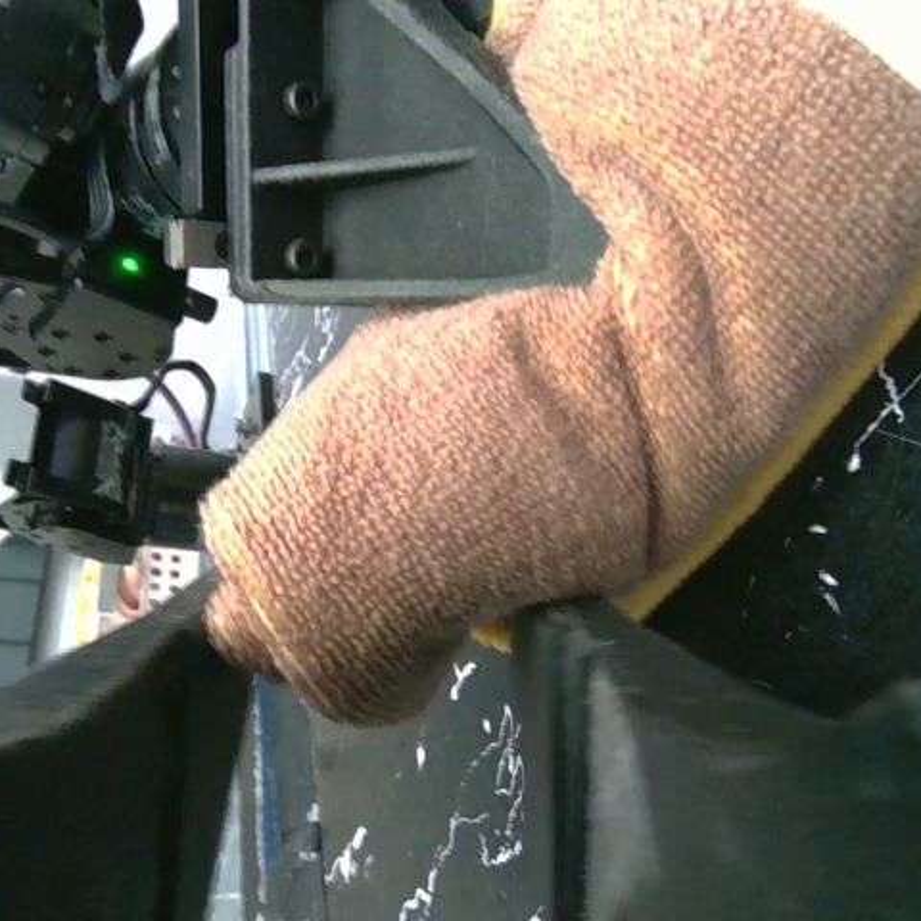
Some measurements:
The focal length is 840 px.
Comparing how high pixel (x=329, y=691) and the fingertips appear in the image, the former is lower.
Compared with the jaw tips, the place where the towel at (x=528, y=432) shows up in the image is higher.
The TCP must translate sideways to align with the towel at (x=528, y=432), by 0.8 inches to the right.
